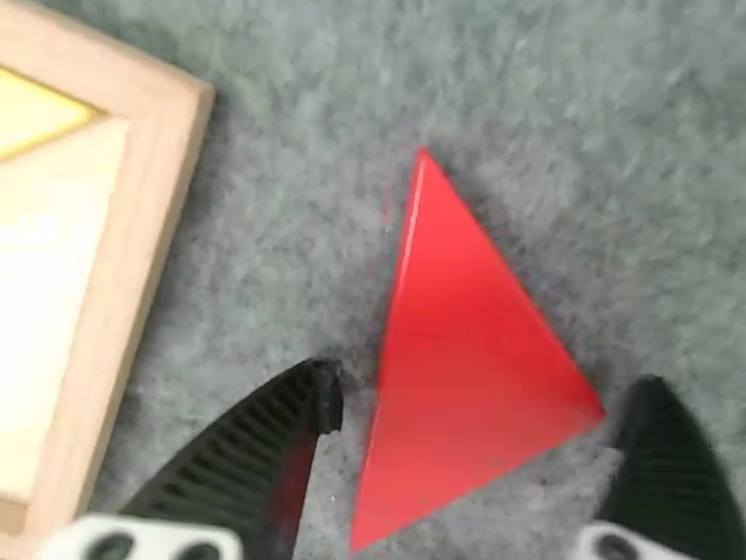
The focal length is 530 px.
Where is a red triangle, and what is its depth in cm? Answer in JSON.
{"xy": [483, 391], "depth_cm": 11.0}
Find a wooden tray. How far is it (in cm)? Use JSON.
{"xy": [91, 198], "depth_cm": 10.1}
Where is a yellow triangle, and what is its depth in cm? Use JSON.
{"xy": [37, 113], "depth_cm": 8.8}
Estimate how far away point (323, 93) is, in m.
0.096
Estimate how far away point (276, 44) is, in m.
0.093
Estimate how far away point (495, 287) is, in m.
0.101
